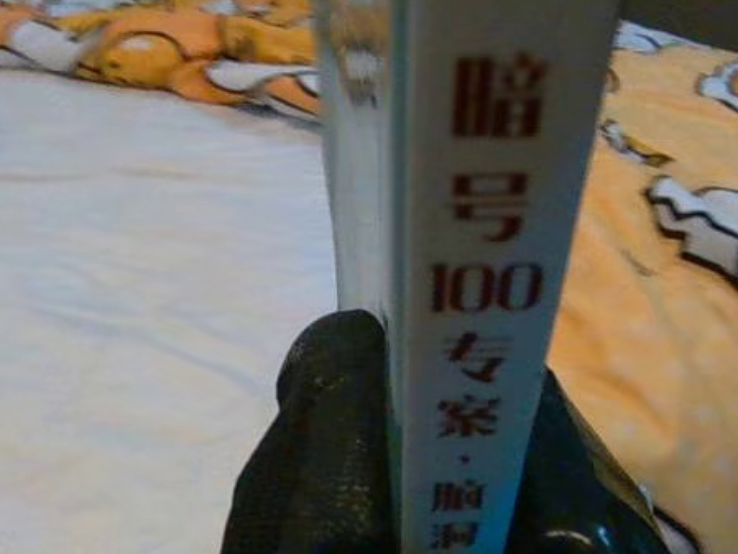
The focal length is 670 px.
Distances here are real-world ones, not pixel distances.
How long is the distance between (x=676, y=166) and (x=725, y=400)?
27.6 cm

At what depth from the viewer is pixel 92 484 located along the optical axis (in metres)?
0.339

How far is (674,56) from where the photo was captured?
0.861 metres

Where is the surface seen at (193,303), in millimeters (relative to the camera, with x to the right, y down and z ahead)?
(-121, 19, 461)

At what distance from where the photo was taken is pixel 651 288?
41.8 centimetres

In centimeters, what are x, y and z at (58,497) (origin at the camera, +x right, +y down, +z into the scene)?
(-15.6, 11.1, 33.2)

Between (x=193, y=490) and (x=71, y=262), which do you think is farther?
(x=71, y=262)

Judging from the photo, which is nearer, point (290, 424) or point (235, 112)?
point (290, 424)

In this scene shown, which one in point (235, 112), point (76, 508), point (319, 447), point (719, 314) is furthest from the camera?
point (235, 112)

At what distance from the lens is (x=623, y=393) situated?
1.170 feet

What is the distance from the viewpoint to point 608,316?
0.385 m

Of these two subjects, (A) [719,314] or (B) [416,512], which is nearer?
(B) [416,512]

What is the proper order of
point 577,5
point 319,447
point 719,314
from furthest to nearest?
point 719,314, point 319,447, point 577,5

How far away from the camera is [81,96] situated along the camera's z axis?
30.29 inches

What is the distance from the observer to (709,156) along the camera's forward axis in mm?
632

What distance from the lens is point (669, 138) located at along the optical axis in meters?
0.660

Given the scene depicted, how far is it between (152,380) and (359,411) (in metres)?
0.359

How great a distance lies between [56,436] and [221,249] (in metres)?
0.196

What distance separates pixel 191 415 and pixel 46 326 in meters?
0.134

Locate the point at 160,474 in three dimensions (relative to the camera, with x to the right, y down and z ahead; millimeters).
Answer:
(-108, 102, 345)

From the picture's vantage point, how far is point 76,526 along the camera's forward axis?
31.8 centimetres

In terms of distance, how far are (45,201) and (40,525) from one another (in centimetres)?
33.4

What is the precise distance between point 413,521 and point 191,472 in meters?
0.314
